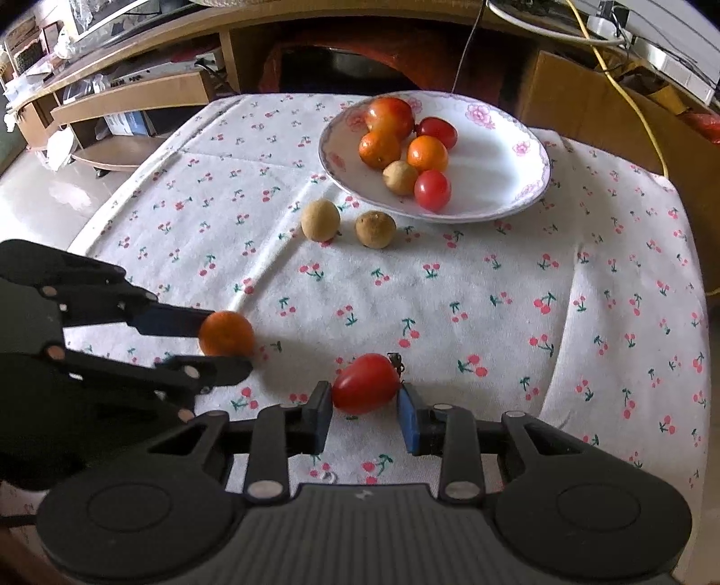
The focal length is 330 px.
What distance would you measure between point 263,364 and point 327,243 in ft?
0.303

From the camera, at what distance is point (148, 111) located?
533mm

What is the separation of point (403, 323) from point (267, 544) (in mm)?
159

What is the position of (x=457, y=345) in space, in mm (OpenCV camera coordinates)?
(53, 18, 184)

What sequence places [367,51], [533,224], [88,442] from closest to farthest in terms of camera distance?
1. [88,442]
2. [533,224]
3. [367,51]

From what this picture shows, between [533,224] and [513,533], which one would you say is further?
[533,224]

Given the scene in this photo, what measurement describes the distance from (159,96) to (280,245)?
16.57 inches

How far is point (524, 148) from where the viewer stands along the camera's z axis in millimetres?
232

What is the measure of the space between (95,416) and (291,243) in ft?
0.565

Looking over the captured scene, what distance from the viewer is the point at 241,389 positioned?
0.179 meters

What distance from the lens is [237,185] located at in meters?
0.264

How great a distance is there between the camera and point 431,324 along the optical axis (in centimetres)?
19.2

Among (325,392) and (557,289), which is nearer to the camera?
(325,392)

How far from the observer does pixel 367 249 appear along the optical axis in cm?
22.0

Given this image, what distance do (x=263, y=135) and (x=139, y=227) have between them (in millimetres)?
156

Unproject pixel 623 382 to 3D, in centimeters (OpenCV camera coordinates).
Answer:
(16.2, 4.4, 15.9)

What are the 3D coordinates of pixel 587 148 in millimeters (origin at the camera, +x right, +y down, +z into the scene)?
(237, -174, 265)

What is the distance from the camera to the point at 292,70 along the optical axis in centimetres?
39.1

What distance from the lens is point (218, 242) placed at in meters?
0.233

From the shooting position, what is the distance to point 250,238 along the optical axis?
233mm

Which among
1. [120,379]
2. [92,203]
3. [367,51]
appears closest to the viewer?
[120,379]

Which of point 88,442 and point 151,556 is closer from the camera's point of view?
point 151,556

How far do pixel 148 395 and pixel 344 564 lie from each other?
10.0cm
